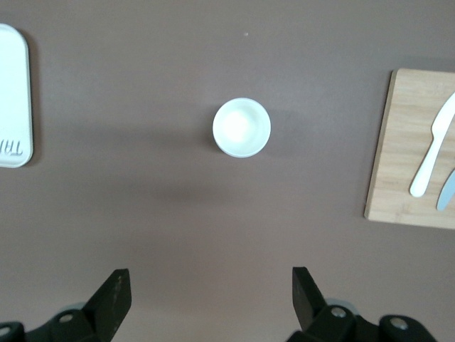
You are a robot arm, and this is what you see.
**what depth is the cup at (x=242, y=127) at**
39.1 centimeters

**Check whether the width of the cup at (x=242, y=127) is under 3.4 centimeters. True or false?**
false

